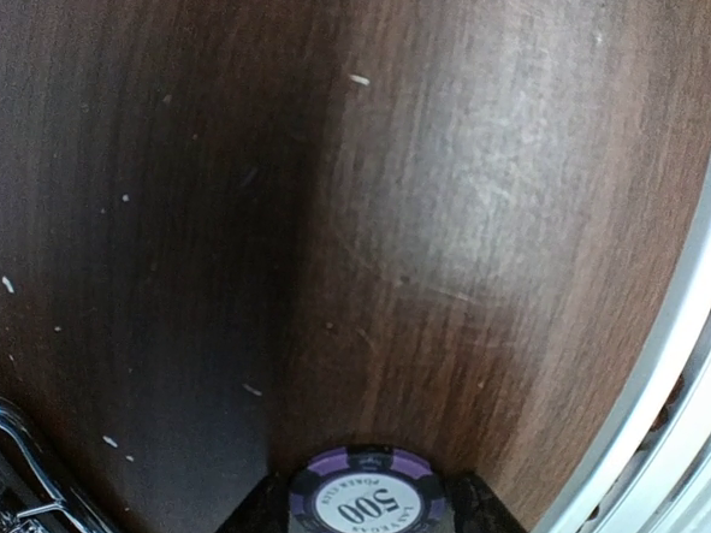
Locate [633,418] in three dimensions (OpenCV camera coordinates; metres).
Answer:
(0.070, 0.038, 0.081)

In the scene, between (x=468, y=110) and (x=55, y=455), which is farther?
(x=55, y=455)

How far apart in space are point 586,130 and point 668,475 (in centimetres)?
10.8

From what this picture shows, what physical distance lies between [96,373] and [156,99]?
6.6cm

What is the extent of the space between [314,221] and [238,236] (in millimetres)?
14

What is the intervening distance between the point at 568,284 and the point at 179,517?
12.4 centimetres

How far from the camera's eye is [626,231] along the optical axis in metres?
0.068

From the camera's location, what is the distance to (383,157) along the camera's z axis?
6.7cm

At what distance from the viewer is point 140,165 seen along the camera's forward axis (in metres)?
0.069

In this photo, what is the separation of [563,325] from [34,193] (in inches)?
4.66

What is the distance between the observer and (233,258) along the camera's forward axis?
0.241 feet

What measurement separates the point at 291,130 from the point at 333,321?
1.41 inches

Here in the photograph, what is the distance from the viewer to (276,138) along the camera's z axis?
0.218ft

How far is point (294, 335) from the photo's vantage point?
3.06 inches

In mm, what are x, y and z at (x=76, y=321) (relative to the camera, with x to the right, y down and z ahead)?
(-66, 12, 80)

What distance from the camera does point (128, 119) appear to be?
0.066 m

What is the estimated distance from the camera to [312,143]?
67 millimetres

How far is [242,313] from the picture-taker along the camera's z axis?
0.077m

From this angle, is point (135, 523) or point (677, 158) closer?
point (677, 158)

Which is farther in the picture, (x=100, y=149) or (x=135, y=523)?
(x=135, y=523)

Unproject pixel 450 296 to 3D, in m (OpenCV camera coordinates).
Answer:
(0.018, 0.006, 0.074)
